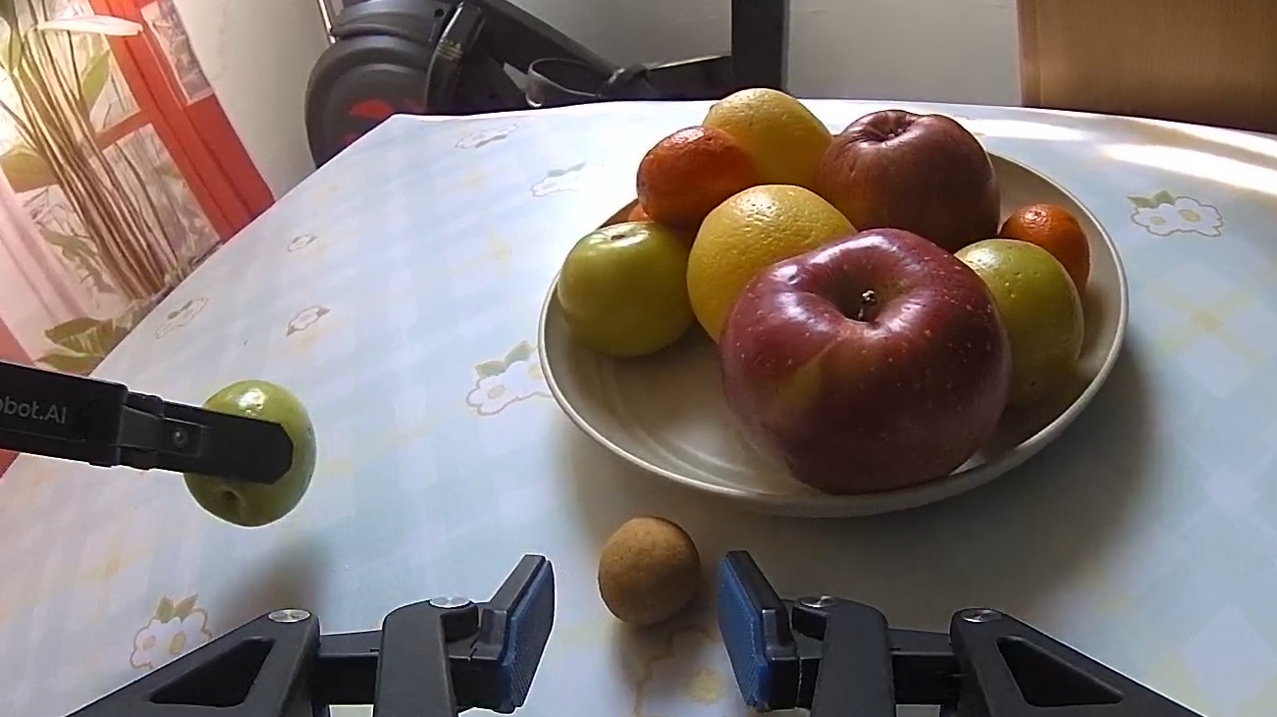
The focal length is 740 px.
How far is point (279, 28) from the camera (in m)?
1.105
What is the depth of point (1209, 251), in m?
0.222
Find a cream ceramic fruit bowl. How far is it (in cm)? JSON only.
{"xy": [661, 413], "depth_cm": 23.3}
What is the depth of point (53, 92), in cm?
56.0
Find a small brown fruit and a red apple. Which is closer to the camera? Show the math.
Small brown fruit: pixel (650, 568), depth ~ 17.2 cm
Red apple: pixel (868, 364), depth ~ 14.2 cm
Compare the depths: 14.2 < 17.2
Closer to the camera: red apple
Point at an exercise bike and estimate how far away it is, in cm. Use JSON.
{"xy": [421, 41], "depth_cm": 88.3}
